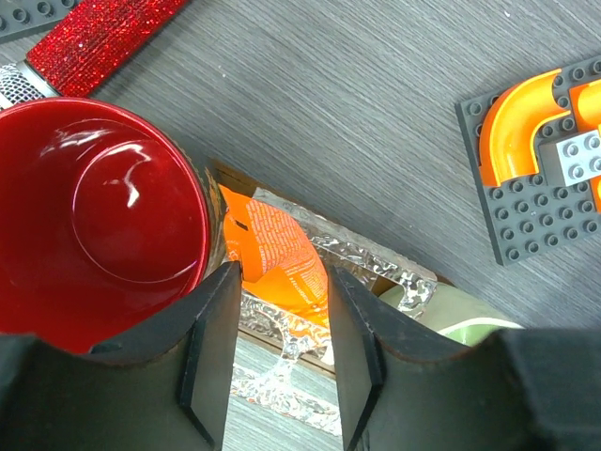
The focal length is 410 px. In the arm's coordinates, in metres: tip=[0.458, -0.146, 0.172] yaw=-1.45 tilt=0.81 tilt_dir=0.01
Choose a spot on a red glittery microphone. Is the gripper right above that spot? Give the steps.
Red glittery microphone: pixel (108, 27)
Going straight down, the gripper lands at: (278, 271)
Error right in the picture ≈ -0.093 m
Error up in the picture ≈ 0.131 m
Picture right, in the arm's axes = (cos(yaw), sin(yaw)) = (cos(-1.45), sin(-1.45)) = (0.121, -0.993)
Picture up, in the arm's axes = (-sin(yaw), cos(yaw)) = (0.993, 0.121)
Move = error right × picture right + error up × picture up = -0.093 × (0.121, -0.993) + 0.131 × (0.993, 0.121) = (0.119, 0.108) m
Goal = tip + move = (0.458, -0.146) + (0.119, 0.108) = (0.577, -0.038) m
Distance to move = √(0.119² + 0.108²) = 0.161 m
Lined up (within 0.02 m)? 0.161 ≥ 0.02, so no
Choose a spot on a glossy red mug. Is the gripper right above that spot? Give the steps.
Glossy red mug: pixel (77, 206)
Going straight down, the gripper lands at: (278, 271)
Error right in the picture ≈ -0.115 m
Error up in the picture ≈ 0.024 m
Picture right, in the arm's axes = (cos(yaw), sin(yaw)) = (cos(-1.45), sin(-1.45)) = (0.121, -0.993)
Picture up, in the arm's axes = (-sin(yaw), cos(yaw)) = (0.993, 0.121)
Move = error right × picture right + error up × picture up = -0.115 × (0.121, -0.993) + 0.024 × (0.993, 0.121) = (0.010, 0.117) m
Goal = tip + move = (0.458, -0.146) + (0.010, 0.117) = (0.468, -0.029) m
Distance to move = √(0.010² + 0.117²) = 0.117 m
Lined up (within 0.02 m)? 0.117 ≥ 0.02, so no
